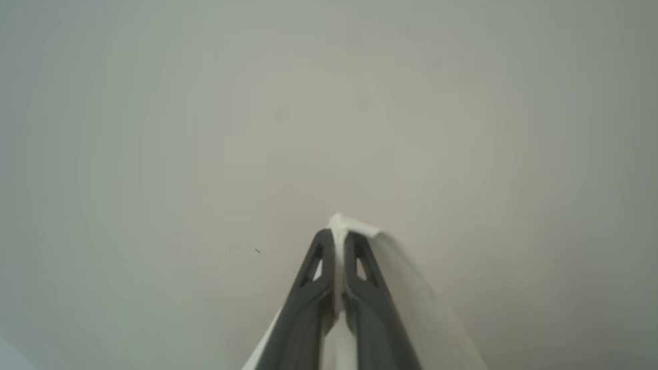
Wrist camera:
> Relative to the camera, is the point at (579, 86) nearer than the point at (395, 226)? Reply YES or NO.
YES.
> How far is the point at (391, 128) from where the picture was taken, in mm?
Looking through the camera, the point at (391, 128) is about 267 mm away.
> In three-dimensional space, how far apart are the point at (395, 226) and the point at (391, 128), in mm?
The 3D distance between the point at (395, 226) and the point at (391, 128) comes to 89 mm.
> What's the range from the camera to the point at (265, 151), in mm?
Looking through the camera, the point at (265, 151) is about 309 mm away.
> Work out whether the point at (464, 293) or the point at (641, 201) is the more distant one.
Comparing how far the point at (464, 293) and the point at (641, 201) are from the camera, the farther is the point at (464, 293).
